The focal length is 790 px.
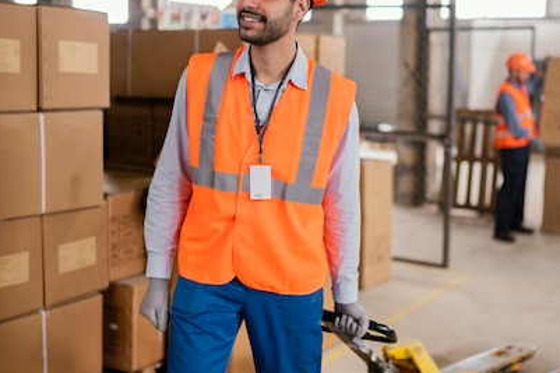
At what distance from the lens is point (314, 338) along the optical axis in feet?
8.54

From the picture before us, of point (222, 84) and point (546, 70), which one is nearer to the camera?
point (222, 84)

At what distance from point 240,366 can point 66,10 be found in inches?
78.9

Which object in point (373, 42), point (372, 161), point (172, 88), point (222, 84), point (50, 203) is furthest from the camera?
point (373, 42)

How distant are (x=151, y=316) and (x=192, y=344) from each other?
20 centimetres

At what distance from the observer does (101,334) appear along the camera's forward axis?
4.04 metres

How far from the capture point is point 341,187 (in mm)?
2672

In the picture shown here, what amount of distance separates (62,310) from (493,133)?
7.78 metres

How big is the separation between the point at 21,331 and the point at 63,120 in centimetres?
97

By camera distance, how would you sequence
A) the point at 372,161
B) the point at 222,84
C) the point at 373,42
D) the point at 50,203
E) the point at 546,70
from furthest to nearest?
1. the point at 373,42
2. the point at 546,70
3. the point at 372,161
4. the point at 50,203
5. the point at 222,84

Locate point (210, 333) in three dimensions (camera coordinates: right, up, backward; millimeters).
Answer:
(-224, -473, -2552)

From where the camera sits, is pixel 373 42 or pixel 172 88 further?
pixel 373 42

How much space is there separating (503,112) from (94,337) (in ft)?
18.2

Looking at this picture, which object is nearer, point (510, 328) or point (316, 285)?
point (316, 285)

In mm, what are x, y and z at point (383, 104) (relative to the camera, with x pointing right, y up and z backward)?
(2712, 2163, -20485)

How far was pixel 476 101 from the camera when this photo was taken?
15958mm

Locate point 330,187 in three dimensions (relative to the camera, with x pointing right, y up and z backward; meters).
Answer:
(0.17, 0.00, -2.68)

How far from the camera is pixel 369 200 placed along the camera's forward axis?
20.7 feet

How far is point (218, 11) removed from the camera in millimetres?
9263

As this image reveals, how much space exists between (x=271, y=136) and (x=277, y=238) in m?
0.33

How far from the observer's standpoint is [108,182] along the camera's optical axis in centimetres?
454

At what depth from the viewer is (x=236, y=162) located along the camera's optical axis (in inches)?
99.0

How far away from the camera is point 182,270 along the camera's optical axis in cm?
260
